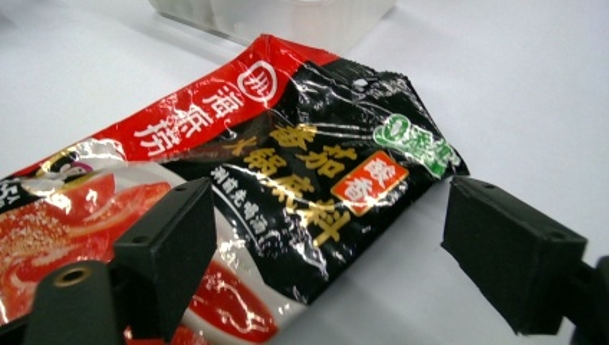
<question>From the camera's point of view, is the spot at pixel <378, 108> or the spot at pixel <405, 69> farther away? Answer in a sentence.</question>
<answer>The spot at pixel <405, 69> sits farther back.</answer>
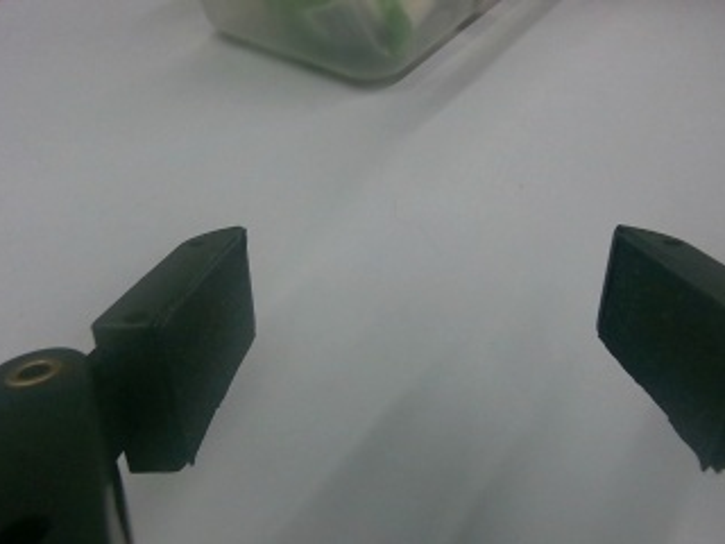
<question>From the camera's point of view, is the spot at pixel <239, 214> or the spot at pixel <599, 279> farther away? Answer in a sentence.</question>
<answer>The spot at pixel <239, 214> sits farther back.</answer>
